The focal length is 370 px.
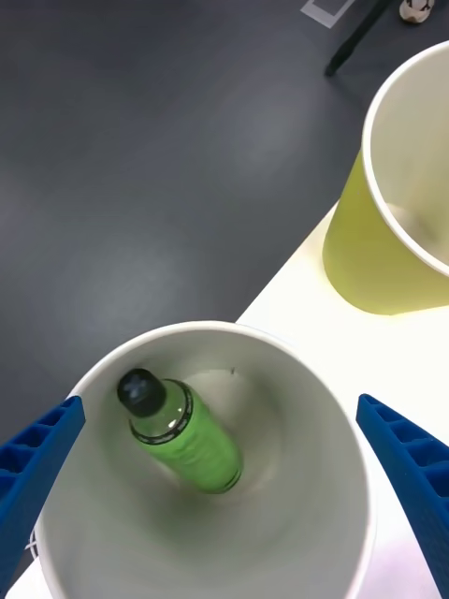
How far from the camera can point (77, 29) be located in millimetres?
1496

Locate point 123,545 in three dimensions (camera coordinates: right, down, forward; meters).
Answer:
(-0.076, 0.186, 0.278)

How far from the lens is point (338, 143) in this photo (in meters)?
1.356

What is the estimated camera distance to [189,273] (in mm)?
1241

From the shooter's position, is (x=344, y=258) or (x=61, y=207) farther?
(x=61, y=207)

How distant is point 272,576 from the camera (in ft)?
0.885

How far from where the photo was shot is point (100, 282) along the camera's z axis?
1242 millimetres

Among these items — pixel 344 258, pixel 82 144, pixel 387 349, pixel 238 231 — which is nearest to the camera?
pixel 344 258

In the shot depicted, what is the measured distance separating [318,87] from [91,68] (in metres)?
0.900

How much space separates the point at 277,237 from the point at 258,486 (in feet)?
3.168

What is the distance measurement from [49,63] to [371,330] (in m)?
1.656

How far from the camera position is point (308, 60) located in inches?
56.80

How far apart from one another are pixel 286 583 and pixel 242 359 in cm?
16.1

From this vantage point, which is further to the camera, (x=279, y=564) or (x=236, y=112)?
(x=236, y=112)

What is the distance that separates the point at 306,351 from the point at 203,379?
14.2cm

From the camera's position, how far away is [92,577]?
23.4 centimetres

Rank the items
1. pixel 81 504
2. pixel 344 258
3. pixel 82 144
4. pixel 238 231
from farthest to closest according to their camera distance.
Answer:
pixel 82 144
pixel 238 231
pixel 344 258
pixel 81 504

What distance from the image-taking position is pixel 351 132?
1366mm

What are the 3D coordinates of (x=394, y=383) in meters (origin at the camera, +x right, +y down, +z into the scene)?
(0.213, 0.102, 0.455)

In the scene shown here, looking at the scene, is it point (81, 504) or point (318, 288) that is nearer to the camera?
point (81, 504)

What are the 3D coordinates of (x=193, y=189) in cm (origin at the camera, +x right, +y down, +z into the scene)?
(-10.8, -40.2, 131.9)

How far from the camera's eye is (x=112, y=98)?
141.5cm

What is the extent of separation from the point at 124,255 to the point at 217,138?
1.838 ft
